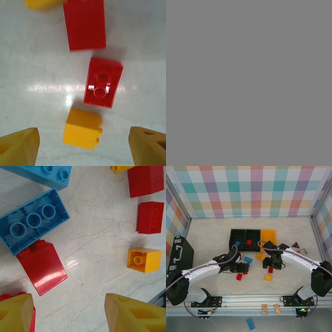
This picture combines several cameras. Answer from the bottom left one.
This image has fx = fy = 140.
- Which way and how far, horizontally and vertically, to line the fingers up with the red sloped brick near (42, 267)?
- 0.023 m to the left; 0.006 m up
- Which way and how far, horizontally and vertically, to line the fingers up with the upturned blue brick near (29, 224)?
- 0.034 m to the left; 0.039 m up
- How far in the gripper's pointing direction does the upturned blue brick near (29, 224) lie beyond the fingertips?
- roughly 0.051 m
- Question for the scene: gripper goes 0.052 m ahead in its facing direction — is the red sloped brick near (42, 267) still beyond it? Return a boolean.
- false
